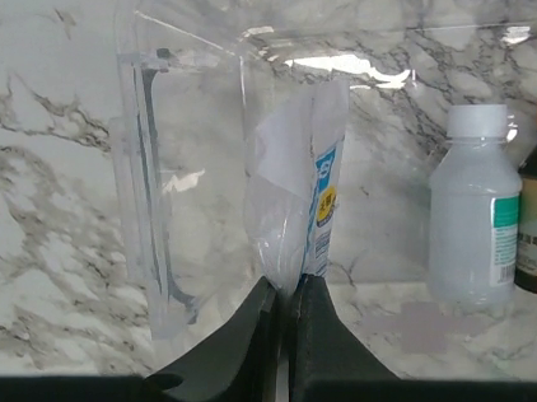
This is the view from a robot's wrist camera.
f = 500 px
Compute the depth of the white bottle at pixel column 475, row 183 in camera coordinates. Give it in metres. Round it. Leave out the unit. 0.24
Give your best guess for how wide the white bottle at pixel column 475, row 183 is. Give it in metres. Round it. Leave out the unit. 0.04
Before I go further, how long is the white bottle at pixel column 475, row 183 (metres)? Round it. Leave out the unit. 0.10
